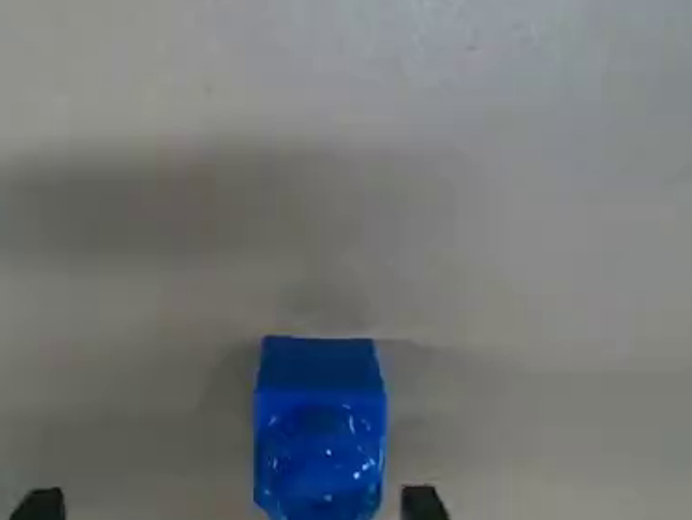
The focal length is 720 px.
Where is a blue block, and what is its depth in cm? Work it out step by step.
Pixel: (317, 437)
Edges: (254, 439), (387, 439)
Apparent size = 387 - 254 = 133 px
Physical size ≈ 3.0 cm
Distance = focal length * physical size / apparent size = 720 * 3.0 / 133 = 16.2 cm
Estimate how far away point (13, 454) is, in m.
0.21
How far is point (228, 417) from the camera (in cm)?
20.4
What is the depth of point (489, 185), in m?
0.19
